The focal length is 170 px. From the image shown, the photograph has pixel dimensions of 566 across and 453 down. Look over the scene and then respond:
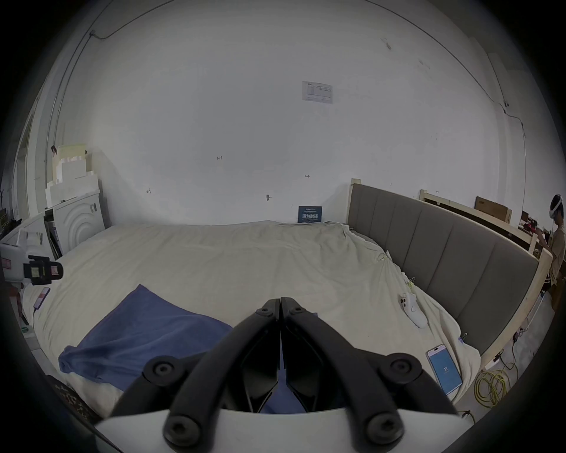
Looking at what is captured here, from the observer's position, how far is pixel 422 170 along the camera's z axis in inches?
45.56

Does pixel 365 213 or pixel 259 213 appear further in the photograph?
pixel 259 213

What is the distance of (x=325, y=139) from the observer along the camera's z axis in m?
1.047

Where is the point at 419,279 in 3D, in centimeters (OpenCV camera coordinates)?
(48.9, 18.9, 45.1)

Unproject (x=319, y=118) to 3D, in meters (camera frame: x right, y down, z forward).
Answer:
(0.251, -0.755, 0.991)

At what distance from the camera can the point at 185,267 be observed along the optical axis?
1.952ft

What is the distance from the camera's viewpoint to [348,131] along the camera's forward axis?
3.389ft

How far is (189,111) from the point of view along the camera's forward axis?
88.4cm

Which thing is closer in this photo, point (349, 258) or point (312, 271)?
point (312, 271)

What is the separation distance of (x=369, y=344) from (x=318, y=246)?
52.6cm

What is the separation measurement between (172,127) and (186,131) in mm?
135

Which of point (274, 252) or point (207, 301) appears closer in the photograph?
point (207, 301)

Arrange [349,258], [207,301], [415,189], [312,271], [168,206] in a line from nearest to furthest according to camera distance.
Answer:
[207,301] < [312,271] < [349,258] < [168,206] < [415,189]

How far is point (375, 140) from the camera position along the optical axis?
1.063 m

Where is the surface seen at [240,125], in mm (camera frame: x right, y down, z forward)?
(-288, -677, 969)

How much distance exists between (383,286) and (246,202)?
0.968 meters

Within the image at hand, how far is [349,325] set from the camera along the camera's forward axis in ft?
1.235

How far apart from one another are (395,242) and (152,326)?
3.012ft

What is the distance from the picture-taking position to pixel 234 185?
1.102m

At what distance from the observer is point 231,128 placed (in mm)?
969

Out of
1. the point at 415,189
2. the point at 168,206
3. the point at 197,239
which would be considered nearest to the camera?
the point at 197,239

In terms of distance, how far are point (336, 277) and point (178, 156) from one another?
4.090 ft

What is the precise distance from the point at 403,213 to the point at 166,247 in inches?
44.50
